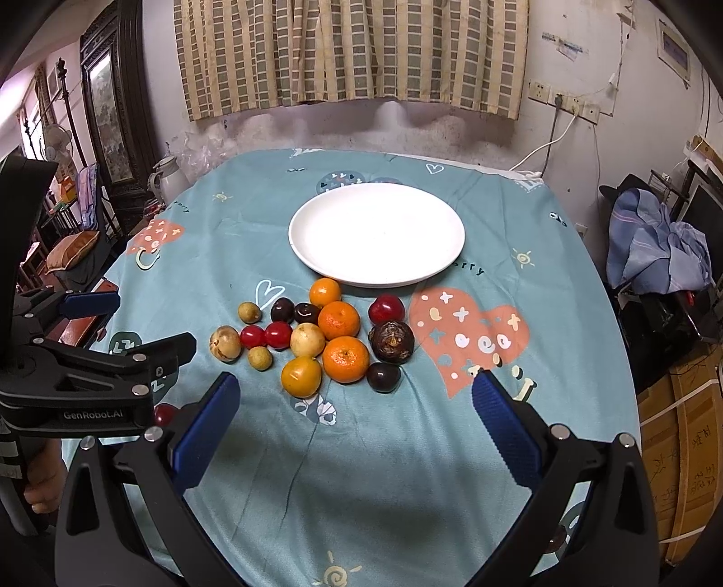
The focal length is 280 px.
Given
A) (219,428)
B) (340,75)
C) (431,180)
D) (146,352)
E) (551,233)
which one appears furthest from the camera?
(340,75)

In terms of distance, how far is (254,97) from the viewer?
917mm

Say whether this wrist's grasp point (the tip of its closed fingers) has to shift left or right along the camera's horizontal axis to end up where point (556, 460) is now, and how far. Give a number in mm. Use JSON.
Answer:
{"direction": "right", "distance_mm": 52}

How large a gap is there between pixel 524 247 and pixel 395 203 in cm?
23.2

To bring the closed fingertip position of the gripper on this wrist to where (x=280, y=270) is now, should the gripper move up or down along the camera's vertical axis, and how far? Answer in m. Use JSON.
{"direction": "up", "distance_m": 0.072}

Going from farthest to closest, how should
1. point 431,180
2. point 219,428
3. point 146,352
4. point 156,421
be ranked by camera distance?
point 431,180 > point 156,421 > point 146,352 > point 219,428

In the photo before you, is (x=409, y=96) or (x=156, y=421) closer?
(x=156, y=421)

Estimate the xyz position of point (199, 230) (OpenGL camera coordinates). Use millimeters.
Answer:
(-303, 125, -459)

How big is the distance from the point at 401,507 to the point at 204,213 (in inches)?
23.28

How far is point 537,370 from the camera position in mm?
252

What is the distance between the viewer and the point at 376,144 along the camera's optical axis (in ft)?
3.49

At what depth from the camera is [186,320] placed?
326mm

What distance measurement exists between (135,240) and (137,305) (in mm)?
200

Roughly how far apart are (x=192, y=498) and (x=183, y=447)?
0.716ft

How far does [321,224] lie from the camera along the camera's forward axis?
1.439ft

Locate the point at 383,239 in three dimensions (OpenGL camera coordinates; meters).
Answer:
(0.038, 0.083, -0.410)

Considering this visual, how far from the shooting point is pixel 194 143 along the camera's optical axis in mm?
1022

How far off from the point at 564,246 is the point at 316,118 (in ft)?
3.52

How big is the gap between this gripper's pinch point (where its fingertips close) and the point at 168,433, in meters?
0.09

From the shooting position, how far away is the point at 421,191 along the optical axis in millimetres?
453

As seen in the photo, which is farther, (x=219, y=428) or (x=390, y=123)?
(x=390, y=123)

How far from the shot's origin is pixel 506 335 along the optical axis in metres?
0.29

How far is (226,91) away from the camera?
873 mm

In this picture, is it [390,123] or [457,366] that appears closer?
[457,366]

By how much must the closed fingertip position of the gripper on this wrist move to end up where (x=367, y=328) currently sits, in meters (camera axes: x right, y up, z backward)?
(0.009, 0.000, -0.181)

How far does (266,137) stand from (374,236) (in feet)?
3.48

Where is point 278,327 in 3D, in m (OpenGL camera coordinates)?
(-0.085, -0.035, -0.289)
